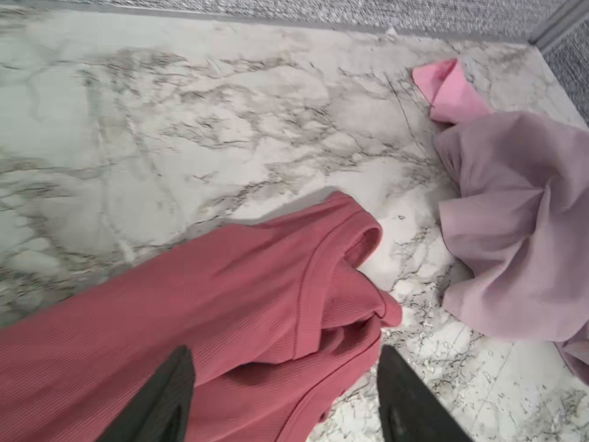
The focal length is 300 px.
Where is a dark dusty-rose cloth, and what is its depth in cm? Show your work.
Location: (551, 209)
Edge pixels: (470, 326), (576, 128)
Size in the image = sqrt((576 - 470)^2 + (326 - 128)^2) = 225 px
True size ≈ 22.5 cm
Distance = focal length * true size / size in the image = 300 * 22.5 / 225 = 30.0 cm
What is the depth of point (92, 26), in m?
0.337
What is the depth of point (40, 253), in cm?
24.1
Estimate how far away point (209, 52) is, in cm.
36.8
